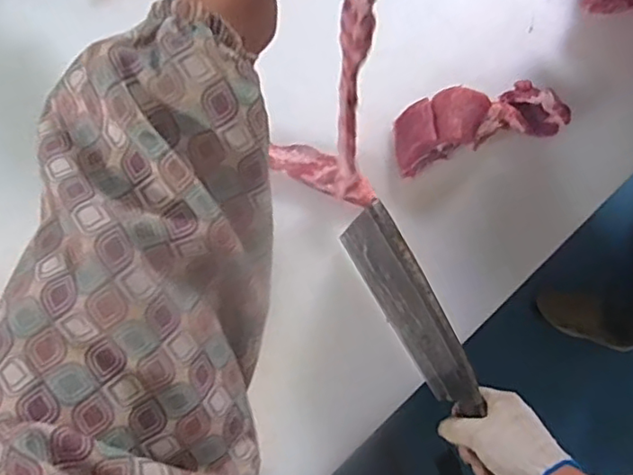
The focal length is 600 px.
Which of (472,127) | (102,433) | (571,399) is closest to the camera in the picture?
(102,433)

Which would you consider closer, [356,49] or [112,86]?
[112,86]

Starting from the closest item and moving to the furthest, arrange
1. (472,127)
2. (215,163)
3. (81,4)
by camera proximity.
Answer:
1. (215,163)
2. (472,127)
3. (81,4)

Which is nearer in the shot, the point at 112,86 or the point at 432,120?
the point at 112,86

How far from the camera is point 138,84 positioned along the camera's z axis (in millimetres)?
274

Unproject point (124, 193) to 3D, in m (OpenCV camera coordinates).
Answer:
(-0.087, -0.019, 0.276)

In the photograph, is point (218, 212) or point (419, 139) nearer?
point (218, 212)

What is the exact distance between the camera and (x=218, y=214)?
0.923 feet

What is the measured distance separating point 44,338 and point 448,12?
2.462 feet

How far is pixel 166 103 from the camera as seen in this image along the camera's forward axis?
0.275m

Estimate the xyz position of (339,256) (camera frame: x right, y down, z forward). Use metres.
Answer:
(0.029, 0.025, 0.750)

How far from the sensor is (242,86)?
28.5cm

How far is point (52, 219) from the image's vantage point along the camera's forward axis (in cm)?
28.4

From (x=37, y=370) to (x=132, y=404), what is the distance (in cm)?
4.2

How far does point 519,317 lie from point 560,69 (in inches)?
34.67

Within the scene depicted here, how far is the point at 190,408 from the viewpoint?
274 mm

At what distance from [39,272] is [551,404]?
1.536 meters

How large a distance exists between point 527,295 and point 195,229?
55.26 inches

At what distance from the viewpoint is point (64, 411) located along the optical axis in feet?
0.824

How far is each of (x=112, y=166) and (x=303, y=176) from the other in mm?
477

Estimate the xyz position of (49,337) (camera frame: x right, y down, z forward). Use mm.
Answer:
(-114, 43, 258)

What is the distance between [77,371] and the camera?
0.256 metres

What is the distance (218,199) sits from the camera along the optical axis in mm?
300
